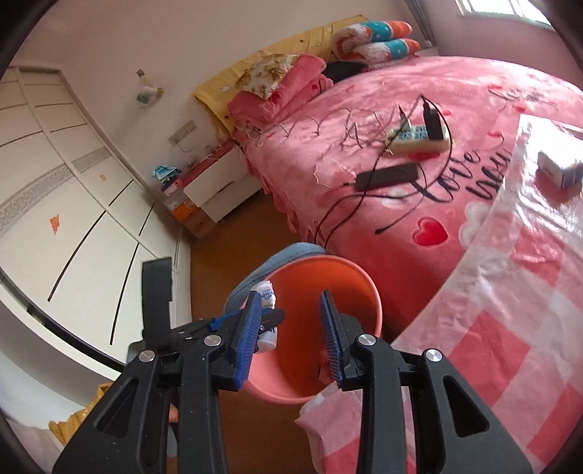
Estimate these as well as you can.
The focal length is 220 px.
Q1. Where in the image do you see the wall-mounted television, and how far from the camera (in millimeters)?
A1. No wall-mounted television in view, so I can't say.

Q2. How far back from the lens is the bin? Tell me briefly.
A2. Roughly 314 millimetres.

